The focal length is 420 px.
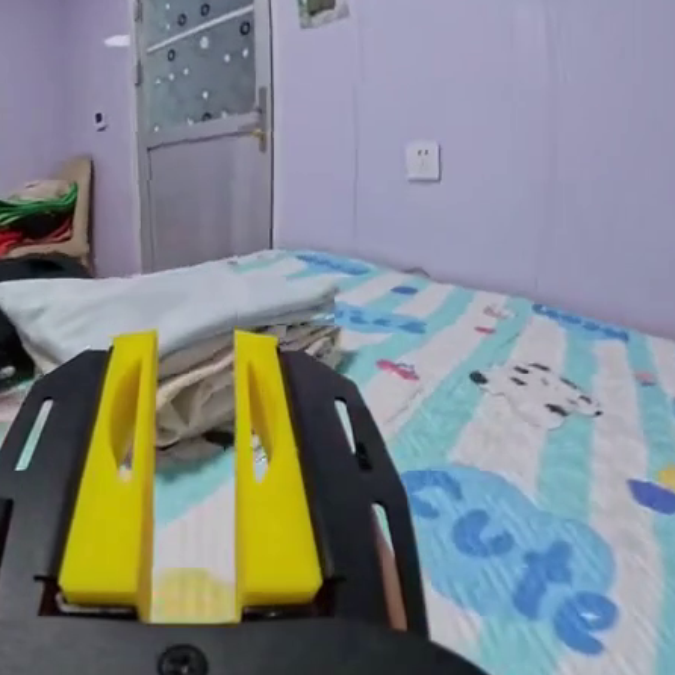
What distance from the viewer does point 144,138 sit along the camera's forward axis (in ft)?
5.99

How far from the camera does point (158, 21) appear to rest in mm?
1577

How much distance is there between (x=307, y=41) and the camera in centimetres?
126.4

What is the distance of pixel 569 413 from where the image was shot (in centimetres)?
56.4

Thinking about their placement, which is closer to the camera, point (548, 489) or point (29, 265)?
point (548, 489)

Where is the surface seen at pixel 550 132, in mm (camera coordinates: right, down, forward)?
(582, -506, 1004)

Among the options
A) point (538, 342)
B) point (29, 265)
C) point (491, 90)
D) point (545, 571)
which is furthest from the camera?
point (491, 90)

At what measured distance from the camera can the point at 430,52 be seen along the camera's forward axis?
1087 mm

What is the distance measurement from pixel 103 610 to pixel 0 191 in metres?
2.83

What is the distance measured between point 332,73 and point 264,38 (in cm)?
34.2

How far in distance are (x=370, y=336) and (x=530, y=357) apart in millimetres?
294

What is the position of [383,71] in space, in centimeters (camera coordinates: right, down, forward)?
(18.7, -78.6, 117.4)

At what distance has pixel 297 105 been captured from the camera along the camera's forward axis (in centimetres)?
136.0

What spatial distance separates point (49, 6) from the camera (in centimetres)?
182.1

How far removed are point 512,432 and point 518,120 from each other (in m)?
0.90

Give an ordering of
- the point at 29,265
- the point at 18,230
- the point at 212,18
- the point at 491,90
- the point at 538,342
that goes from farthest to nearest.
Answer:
the point at 18,230 > the point at 212,18 > the point at 491,90 > the point at 538,342 > the point at 29,265

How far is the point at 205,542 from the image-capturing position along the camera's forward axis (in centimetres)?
28.6

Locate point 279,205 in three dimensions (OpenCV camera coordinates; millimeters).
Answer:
(-197, -485, 1516)

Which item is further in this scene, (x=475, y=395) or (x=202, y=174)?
(x=202, y=174)

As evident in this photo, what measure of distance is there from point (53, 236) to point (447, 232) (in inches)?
77.30

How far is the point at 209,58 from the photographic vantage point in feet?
4.93

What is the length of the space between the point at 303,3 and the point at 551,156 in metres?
0.94

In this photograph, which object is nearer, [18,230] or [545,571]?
[545,571]
